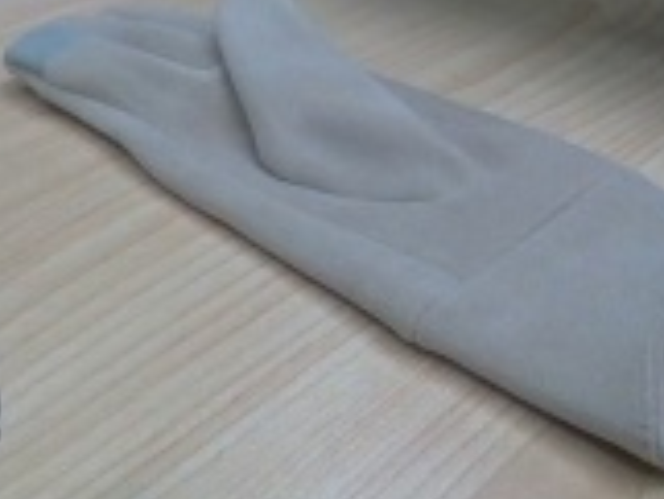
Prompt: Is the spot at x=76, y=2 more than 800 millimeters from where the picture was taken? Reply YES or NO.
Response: NO.

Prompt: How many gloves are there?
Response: Just one.

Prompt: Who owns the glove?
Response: Can't tell from the photo.

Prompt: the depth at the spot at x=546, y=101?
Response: About 286 millimeters.

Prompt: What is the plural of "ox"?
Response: Oxen.

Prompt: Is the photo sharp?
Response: No, it's rather blurry.

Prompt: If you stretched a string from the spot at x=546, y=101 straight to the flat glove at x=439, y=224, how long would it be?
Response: About 82 millimeters.

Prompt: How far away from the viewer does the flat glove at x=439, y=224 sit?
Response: About 228 millimeters.

